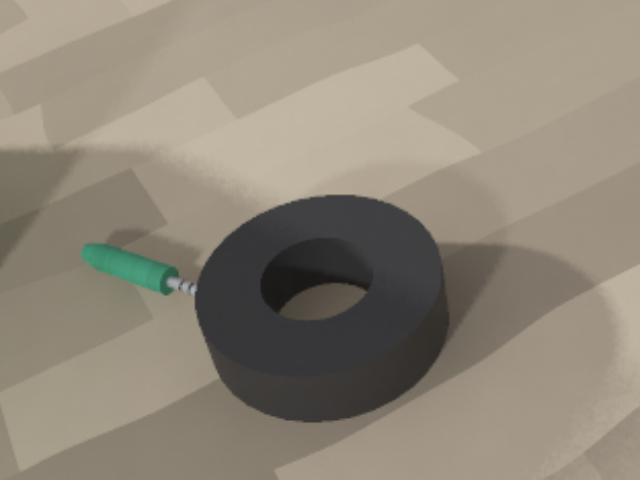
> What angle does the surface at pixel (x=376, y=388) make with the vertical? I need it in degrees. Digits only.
0
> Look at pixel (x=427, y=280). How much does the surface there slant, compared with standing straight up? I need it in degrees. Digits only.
89
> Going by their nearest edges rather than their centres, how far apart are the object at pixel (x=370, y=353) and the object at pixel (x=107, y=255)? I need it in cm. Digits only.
0.4
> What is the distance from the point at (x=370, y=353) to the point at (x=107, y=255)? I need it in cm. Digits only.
10.4
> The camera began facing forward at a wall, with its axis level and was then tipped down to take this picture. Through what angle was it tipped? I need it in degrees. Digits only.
42
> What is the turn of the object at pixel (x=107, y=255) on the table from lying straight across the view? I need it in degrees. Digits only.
32
